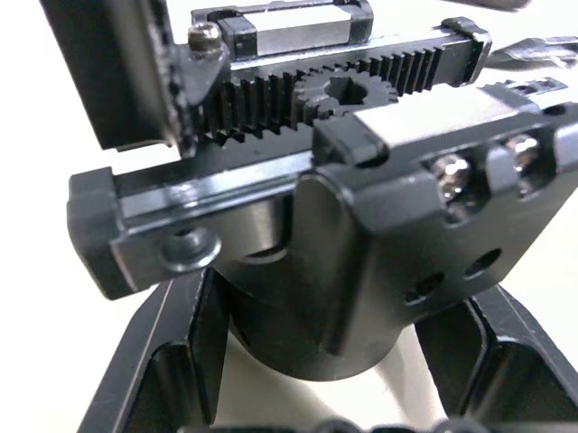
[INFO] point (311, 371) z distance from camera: 7.6 cm
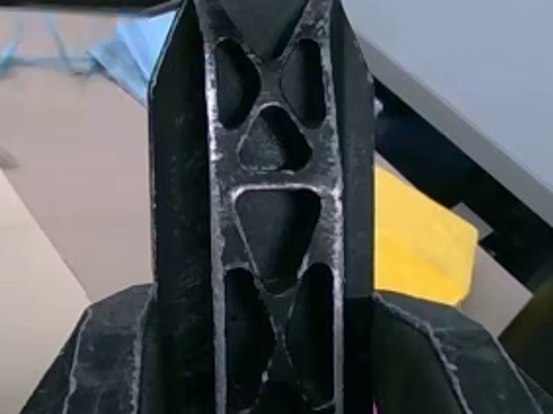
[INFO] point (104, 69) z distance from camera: 57.9 cm
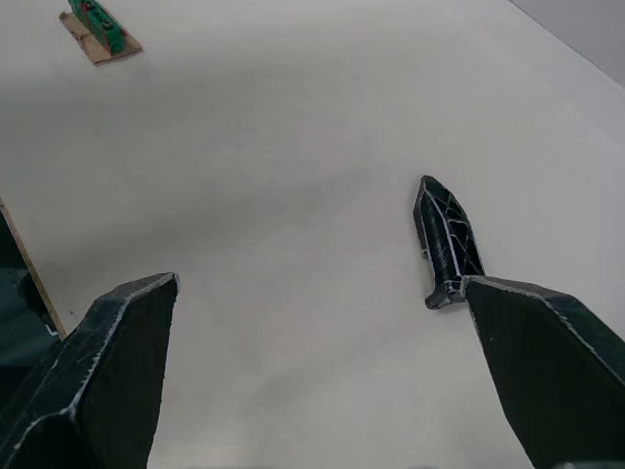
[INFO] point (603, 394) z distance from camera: 6.3 cm
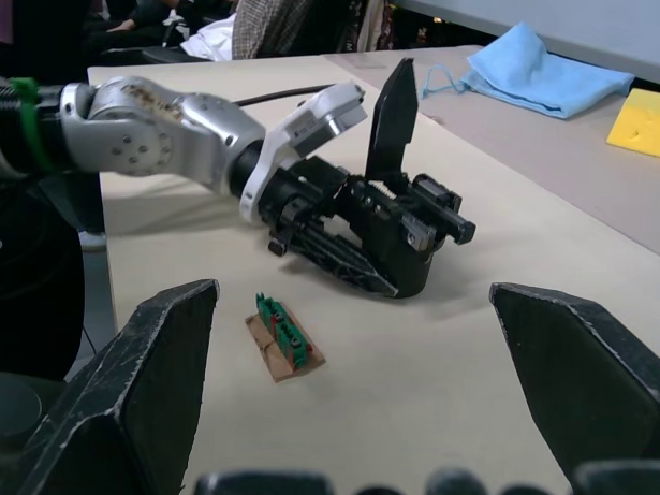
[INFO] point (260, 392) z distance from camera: 20.9 cm
